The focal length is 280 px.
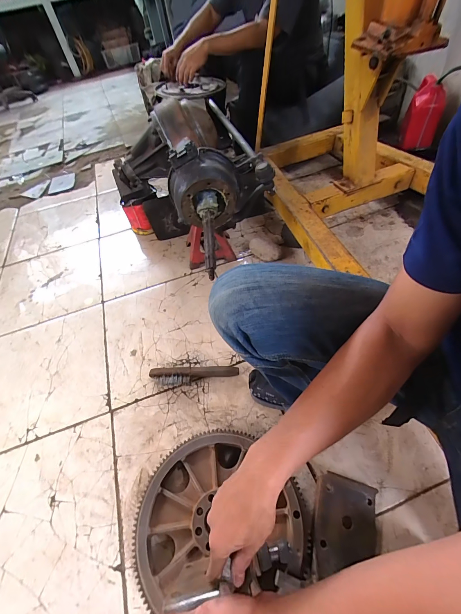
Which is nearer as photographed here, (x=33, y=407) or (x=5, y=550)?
(x=5, y=550)

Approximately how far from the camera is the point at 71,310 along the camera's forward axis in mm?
953

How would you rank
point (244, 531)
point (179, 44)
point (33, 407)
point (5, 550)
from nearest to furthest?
point (244, 531)
point (5, 550)
point (33, 407)
point (179, 44)

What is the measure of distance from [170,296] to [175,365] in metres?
0.269

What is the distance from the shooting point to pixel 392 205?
1.083 m

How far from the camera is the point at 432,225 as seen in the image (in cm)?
25.3

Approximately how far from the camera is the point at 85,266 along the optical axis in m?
1.080

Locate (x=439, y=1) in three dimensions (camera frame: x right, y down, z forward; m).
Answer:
(0.421, -0.617, 0.561)

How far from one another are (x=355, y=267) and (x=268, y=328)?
481 mm

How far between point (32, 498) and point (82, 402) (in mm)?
214

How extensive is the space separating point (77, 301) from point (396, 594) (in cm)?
103.9

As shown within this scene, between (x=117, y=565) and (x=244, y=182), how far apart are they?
1.101m

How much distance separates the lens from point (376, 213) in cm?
108.0

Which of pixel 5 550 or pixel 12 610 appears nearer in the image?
pixel 12 610

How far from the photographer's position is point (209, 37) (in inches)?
31.94

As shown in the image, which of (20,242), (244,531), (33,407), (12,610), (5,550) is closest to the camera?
(244,531)

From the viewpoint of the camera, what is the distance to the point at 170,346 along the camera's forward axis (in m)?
0.822

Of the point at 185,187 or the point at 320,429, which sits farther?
the point at 185,187

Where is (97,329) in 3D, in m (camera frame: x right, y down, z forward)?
(-0.422, 0.071, 0.883)

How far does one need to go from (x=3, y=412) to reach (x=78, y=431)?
8.95 inches

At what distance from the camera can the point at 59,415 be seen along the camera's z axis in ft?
2.362

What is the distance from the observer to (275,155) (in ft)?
3.690

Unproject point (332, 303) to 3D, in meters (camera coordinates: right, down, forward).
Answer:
(0.124, -0.005, 0.339)
